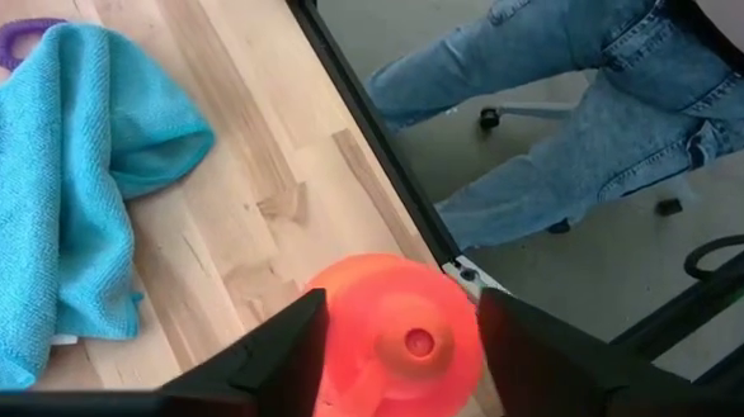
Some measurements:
Q: At what distance from the camera does the teal cloth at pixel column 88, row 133 appear? Reply in plain English.
A: Estimated at 25.0 cm.
Q: Lateral offset, tool tip to the teal cloth? Reply in plain English.
A: It comes to 18.3 cm left.
Q: wrist view, how much up or down to line the jaws with the teal cloth? Reply in plain English.
A: That's 2.7 cm up, gripper frame.
